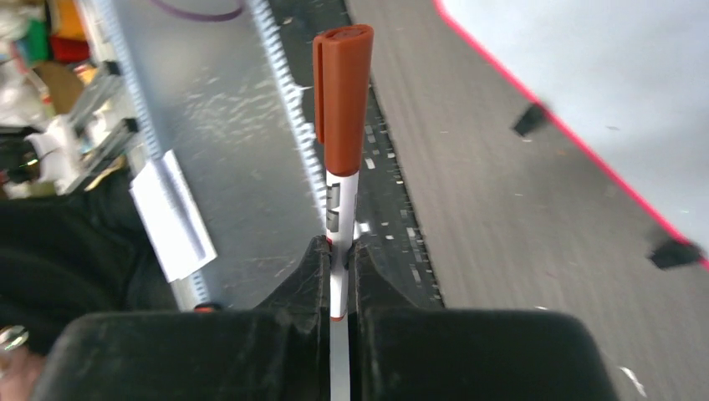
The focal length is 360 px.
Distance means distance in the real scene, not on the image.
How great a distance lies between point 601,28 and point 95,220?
1.097 m

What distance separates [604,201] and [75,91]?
3.119 meters

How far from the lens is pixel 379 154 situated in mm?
410

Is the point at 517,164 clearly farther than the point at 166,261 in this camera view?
No

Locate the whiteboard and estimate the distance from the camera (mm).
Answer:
(619,75), 217 mm

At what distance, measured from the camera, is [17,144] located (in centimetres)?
82.1

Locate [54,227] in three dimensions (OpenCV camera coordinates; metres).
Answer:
(-0.739, 0.057, 0.896)

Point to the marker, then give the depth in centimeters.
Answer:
[341,167], 10.4 centimeters

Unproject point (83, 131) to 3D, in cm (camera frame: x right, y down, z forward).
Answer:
(-63.3, -17.5, 85.0)

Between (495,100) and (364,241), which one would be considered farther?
(364,241)

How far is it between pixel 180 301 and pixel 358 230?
51.1 centimetres

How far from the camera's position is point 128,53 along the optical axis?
0.680m

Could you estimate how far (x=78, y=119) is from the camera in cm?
82.6

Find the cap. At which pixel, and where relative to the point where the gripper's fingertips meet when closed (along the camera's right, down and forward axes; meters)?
[343, 92], offset (0.001, -0.045, -0.064)

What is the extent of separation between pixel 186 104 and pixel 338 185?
584 mm

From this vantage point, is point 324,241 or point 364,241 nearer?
point 324,241

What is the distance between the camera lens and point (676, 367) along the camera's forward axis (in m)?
0.291

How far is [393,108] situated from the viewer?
0.389m

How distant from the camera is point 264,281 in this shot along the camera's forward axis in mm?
576

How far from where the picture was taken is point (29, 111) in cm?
250.2
